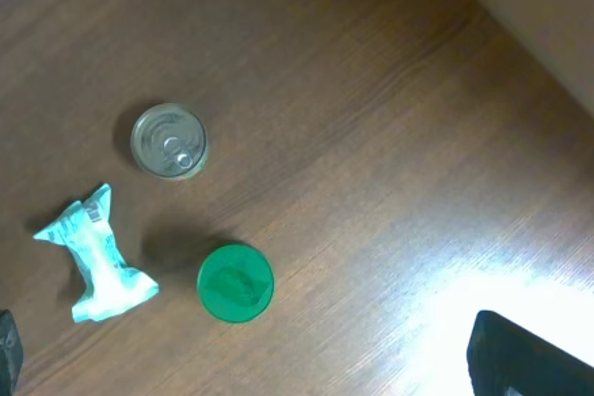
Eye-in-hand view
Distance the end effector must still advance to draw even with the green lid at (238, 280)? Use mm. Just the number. 228
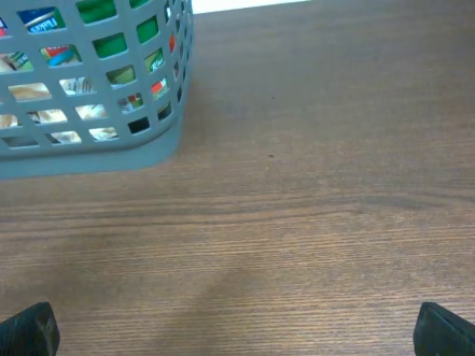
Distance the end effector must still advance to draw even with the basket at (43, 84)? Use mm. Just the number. 176
